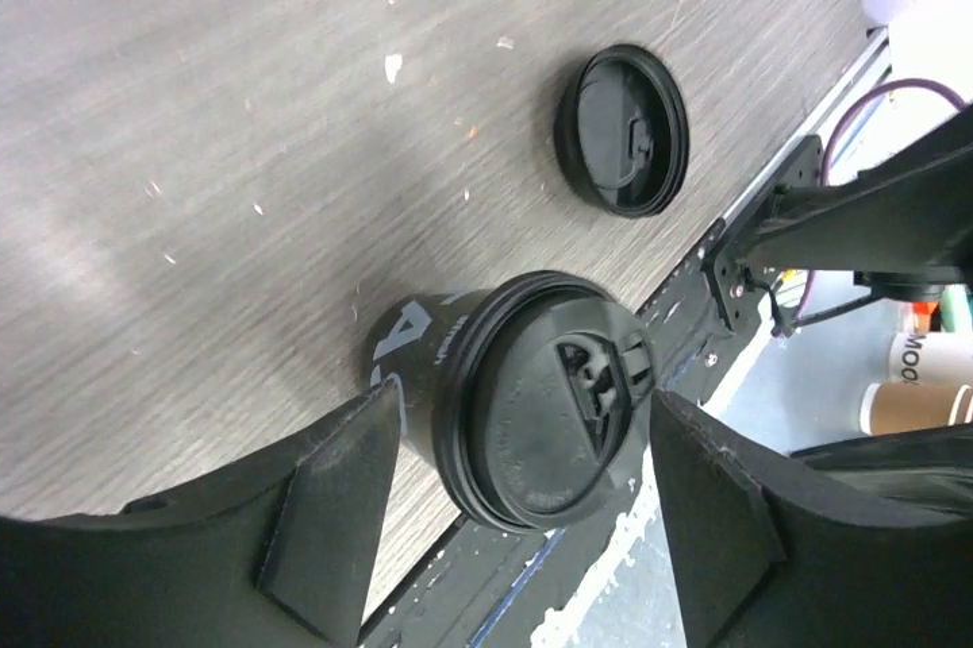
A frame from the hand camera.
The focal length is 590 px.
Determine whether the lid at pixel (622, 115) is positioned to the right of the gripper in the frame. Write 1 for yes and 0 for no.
1

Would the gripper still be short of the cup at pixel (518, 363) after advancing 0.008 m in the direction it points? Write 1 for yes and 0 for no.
1

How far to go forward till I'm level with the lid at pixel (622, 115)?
0.217 m.

